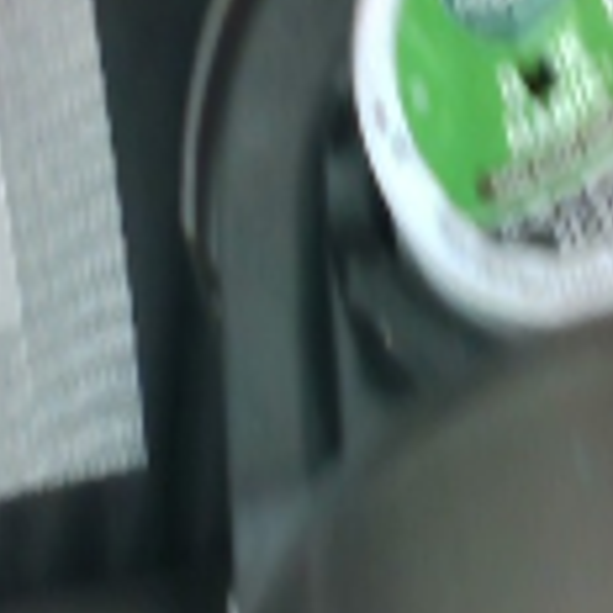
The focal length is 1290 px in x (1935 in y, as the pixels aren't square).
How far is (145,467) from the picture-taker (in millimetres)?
482

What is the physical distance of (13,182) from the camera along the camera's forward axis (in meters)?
0.476

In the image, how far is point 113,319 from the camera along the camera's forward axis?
479mm

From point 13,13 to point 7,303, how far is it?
0.071 m

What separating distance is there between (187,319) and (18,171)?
0.234 feet

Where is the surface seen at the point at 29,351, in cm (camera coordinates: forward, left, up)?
(48.2, 10.3, -1.1)

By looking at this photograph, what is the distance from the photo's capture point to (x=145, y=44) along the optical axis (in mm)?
469

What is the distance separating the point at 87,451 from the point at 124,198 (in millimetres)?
65

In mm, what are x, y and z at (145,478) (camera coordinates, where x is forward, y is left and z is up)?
(482, 60, -43)

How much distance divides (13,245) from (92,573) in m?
0.086

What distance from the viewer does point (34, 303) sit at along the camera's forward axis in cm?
48.0

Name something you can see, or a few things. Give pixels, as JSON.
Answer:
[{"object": "pod", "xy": [536, 87]}]

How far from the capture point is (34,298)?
1.574 feet

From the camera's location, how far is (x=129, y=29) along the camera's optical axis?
18.47 inches

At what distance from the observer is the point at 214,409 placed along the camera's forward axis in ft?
1.572
